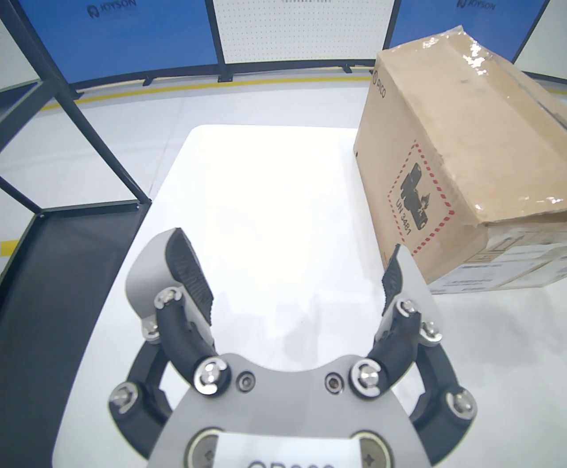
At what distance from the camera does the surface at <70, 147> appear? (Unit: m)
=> Estimated at 1.382 m.
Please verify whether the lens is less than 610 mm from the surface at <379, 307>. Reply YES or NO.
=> YES
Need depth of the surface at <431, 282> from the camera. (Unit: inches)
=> Around 8.6 in.
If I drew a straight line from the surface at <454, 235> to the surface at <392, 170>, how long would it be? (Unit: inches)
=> I'd say 4.9 in.
